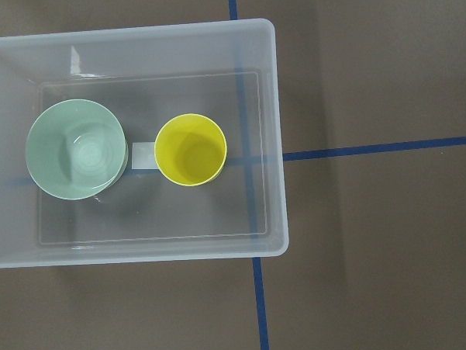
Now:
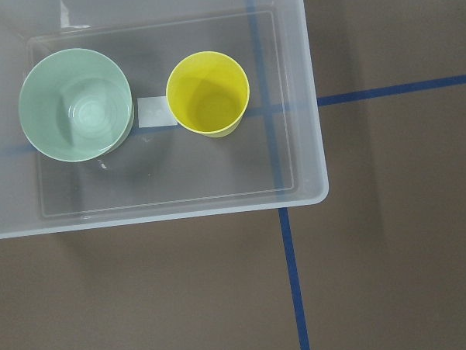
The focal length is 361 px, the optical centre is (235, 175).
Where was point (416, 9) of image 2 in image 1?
[387, 78]
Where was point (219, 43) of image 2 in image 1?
[208, 98]
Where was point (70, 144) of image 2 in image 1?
[68, 180]
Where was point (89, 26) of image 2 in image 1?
[95, 76]
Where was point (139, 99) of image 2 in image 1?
[134, 144]
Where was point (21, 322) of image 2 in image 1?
[12, 340]
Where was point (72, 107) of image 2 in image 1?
[73, 147]
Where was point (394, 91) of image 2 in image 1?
[362, 151]
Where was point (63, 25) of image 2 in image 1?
[72, 73]
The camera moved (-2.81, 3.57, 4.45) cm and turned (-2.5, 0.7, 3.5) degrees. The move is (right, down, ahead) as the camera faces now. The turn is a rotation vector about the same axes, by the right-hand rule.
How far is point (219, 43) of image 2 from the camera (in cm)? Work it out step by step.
In image 1: (208, 98)
Lens distortion: small
With the camera's turn undone = (208, 98) rotated by (2.5, -0.7, -3.5) degrees = (198, 83)
Parallax in y = 83 - 43 = 40 px
Pixels from centre = 83 - 175 = -92 px
Depth = (focal length * move down - pixels from centre * move ahead) / parallax = (361 * 3.57 - (-92) * 4.45) / 40 = (1288.77 - (-409.4)) / 40 = 1698.17 / 40 = 42.5 cm
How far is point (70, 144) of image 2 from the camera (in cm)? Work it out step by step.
In image 1: (68, 180)
Lens distortion: small
With the camera's turn undone = (68, 180) rotated by (2.5, -0.7, -3.5) degrees = (63, 175)
Parallax in y = 175 - 144 = 31 px
Pixels from centre = 175 - 175 = 0 px
Depth = (focal length * move down - pixels from centre * move ahead) / parallax = (361 * 3.57 - 0 * 4.45) / 31 = (1288.77 - 0) / 31 = 1288.77 / 31 = 41.6 cm
